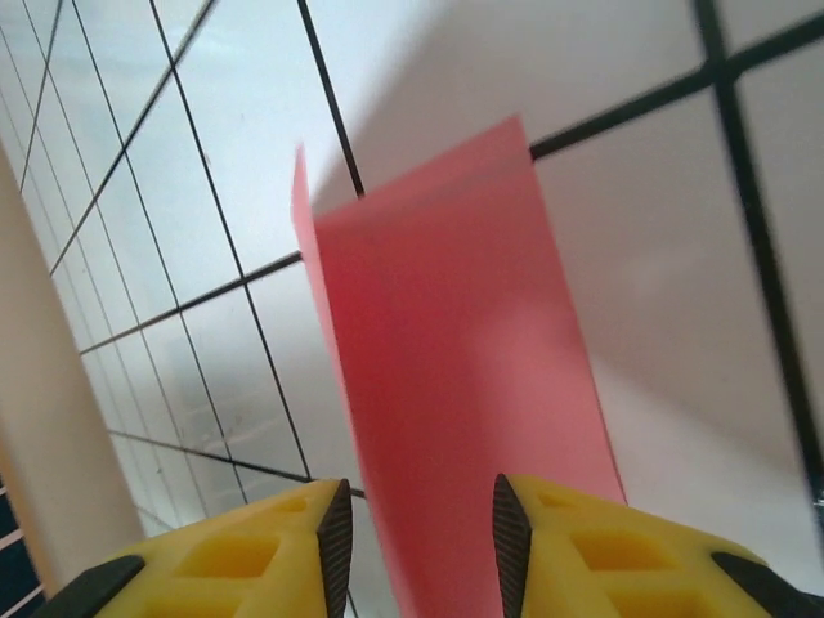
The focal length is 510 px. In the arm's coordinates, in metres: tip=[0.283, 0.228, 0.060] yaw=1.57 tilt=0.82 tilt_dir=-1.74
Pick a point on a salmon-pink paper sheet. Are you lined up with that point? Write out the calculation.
Salmon-pink paper sheet: at (439, 286)
Going straight down, the gripper lands at: (567, 404)
Offset right in the image ~ -0.041 m
Offset up in the image ~ 0.022 m
Image right, in the arm's axes = (cos(yaw), sin(yaw)) = (cos(1.57), sin(1.57)) = (0.001, 1.000)
Image up, in the arm's axes = (-sin(yaw), cos(yaw)) = (-1.000, 0.001)
Move = offset right * image right + offset up * image up = -0.041 * (0.001, 1.000) + 0.022 * (-1.000, 0.001) = (-0.022, -0.041) m
Goal = tip + move = (0.283, 0.228) + (-0.022, -0.041) = (0.261, 0.187) m
Length of the move = sqrt((-0.022)**2 + (-0.041)**2) = 0.047 m
Lined up (within 0.02 m)? 0.047 >= 0.02, so no
